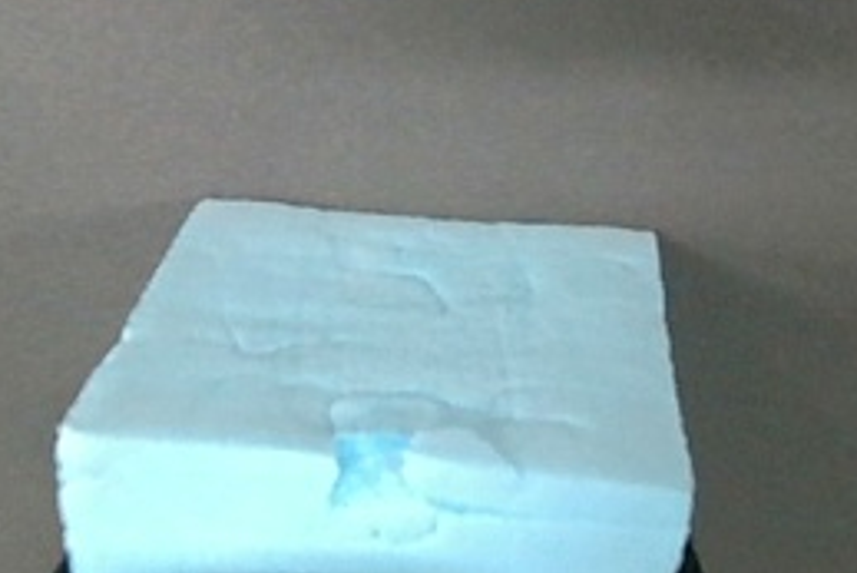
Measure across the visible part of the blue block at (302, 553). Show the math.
Physical size: about 5.8 cm
Opposite edges: (71, 553), (679, 553)
Size in the image = 679 - 71 = 608 px
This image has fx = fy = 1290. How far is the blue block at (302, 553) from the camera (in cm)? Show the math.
Distance = focal length * physical size / size in the image = 1290 * 5.8 / 608 = 12.3 cm
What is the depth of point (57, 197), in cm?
17.2
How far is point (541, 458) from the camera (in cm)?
11.9
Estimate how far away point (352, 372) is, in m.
0.130
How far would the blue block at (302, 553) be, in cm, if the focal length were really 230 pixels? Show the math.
Distance = focal length * physical size / size in the image = 230 * 5.8 / 608 = 2.2 cm
